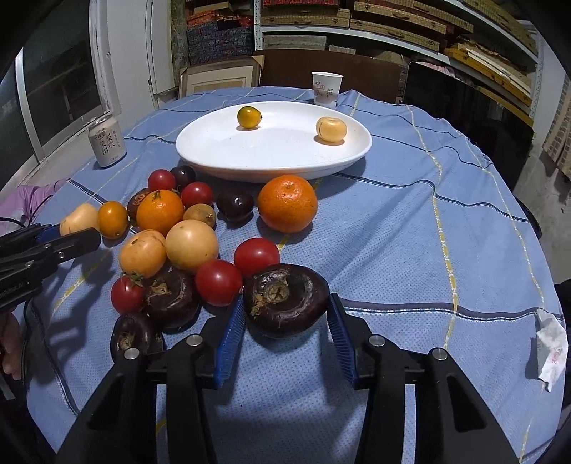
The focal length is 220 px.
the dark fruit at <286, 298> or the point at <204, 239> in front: The dark fruit at <286, 298>.
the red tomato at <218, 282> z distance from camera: 12.7cm.
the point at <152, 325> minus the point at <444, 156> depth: -17.6cm.
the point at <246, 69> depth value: 104.0cm.
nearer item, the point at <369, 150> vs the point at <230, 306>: The point at <230, 306>.
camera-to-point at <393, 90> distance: 93.3cm.
